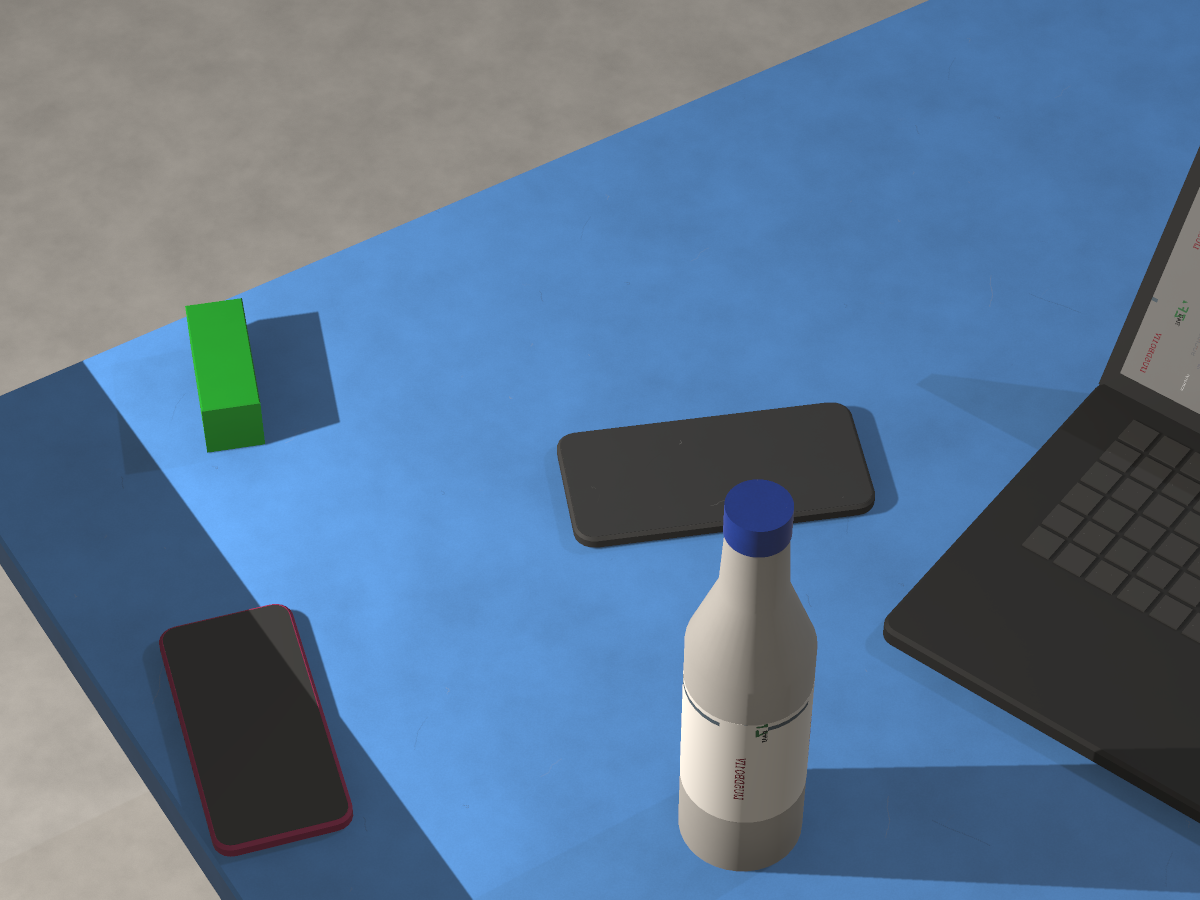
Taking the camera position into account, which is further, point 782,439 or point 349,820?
point 782,439

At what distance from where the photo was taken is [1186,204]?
1641mm

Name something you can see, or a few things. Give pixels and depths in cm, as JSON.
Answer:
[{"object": "block", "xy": [225, 375], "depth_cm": 165.4}, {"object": "bottle", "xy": [747, 693], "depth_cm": 137.9}]

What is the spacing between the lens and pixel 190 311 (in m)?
1.686

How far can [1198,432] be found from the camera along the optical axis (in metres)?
1.656

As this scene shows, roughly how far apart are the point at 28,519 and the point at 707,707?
42.6cm

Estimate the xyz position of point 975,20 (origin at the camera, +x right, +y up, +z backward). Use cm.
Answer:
(23.0, 26.4, -190.3)

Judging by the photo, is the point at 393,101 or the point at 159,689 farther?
the point at 393,101

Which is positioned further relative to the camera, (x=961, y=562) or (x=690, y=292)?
(x=690, y=292)

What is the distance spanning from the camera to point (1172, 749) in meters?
1.515

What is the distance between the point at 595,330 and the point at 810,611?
22.9 cm

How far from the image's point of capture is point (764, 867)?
58.35 inches

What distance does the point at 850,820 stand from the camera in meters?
1.501

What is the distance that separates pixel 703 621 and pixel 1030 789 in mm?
229

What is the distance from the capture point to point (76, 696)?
2622mm

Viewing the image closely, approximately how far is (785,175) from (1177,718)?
0.442 meters

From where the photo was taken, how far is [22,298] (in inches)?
115.81

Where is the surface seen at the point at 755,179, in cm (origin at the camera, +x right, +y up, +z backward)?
(9.1, 15.8, -180.7)
